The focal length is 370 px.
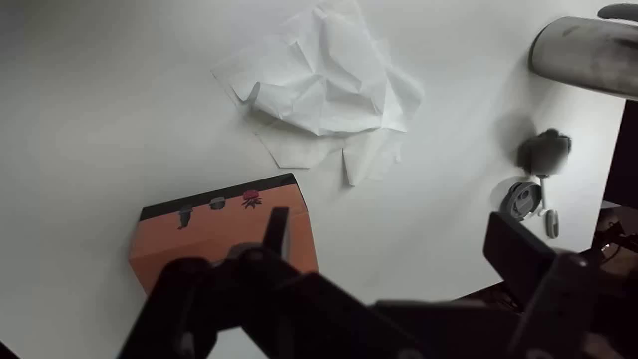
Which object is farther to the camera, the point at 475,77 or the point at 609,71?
the point at 475,77

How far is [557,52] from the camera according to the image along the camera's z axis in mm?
566

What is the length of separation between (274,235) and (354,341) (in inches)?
2.51

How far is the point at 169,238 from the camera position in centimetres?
48.7

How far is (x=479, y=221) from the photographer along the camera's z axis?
0.774m

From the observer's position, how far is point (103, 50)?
0.451 metres

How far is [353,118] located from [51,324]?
0.611 m

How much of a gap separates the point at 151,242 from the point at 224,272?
0.423m

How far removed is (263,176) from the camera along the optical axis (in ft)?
1.948

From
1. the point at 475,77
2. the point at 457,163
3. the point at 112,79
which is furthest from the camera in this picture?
the point at 457,163

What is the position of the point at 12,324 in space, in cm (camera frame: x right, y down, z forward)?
(-50.6, 23.6, 60.2)

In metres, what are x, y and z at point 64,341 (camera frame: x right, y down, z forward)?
(-0.452, 0.283, 0.645)

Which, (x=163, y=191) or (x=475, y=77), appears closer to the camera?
(x=163, y=191)

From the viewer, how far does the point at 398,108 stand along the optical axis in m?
0.588

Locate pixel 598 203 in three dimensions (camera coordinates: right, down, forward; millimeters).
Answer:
(649, 52, 856)

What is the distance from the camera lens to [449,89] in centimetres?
60.1

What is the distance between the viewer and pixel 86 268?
589 millimetres

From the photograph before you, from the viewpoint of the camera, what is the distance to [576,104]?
0.691 metres

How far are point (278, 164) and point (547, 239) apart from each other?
0.692 meters

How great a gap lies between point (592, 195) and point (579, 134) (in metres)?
0.194

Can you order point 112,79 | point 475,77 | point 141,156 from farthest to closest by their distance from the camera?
point 475,77 > point 141,156 > point 112,79

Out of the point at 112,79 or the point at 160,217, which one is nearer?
the point at 112,79

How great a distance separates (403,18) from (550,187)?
0.515 metres
